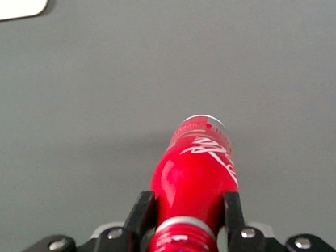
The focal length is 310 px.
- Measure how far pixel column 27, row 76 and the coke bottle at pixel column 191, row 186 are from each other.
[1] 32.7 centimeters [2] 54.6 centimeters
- 2
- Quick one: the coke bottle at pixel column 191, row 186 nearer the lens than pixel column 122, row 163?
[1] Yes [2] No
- 1
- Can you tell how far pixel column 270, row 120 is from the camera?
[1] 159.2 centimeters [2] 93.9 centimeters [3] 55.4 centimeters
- 3
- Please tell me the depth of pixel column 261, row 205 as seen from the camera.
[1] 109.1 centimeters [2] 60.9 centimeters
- 2
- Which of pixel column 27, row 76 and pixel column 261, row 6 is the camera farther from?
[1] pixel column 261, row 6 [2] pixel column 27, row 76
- 2
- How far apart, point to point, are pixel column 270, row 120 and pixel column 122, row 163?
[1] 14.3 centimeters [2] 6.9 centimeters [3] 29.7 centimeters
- 3
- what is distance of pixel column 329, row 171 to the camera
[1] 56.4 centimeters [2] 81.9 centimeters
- 1
